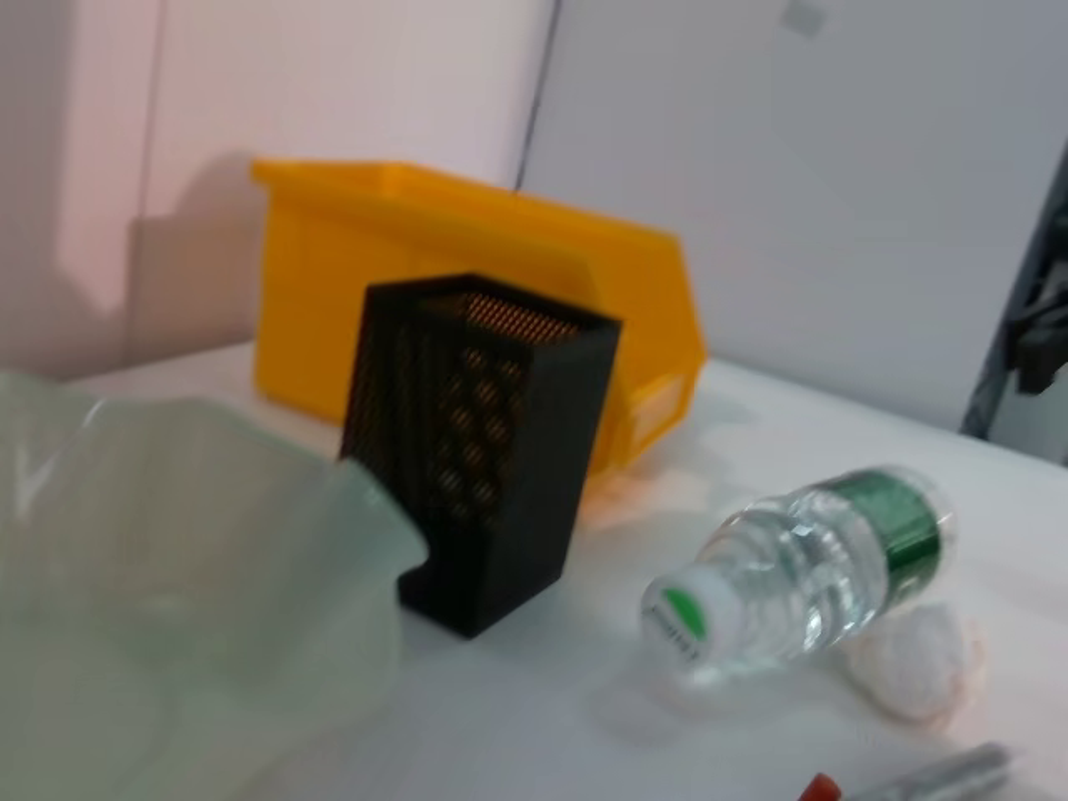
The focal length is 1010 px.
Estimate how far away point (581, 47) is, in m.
0.836
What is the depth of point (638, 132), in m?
0.833
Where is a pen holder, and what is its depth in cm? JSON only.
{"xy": [486, 453], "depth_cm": 34.3}
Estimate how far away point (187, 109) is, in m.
0.547
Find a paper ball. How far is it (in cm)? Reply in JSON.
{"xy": [916, 656], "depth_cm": 36.5}
